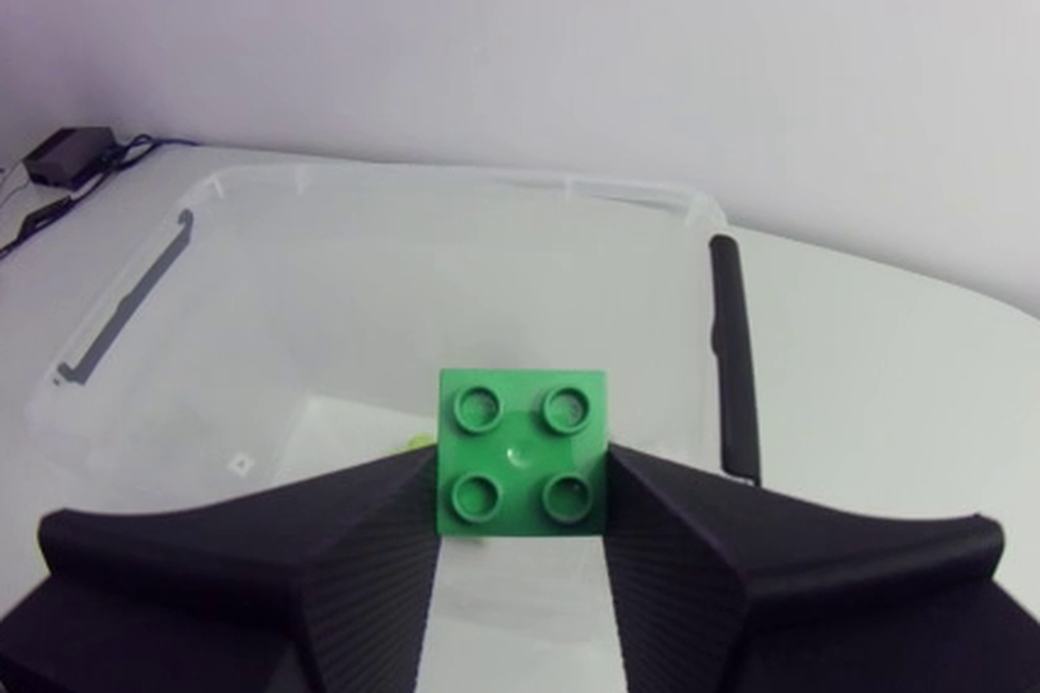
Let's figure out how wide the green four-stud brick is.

0.030 m

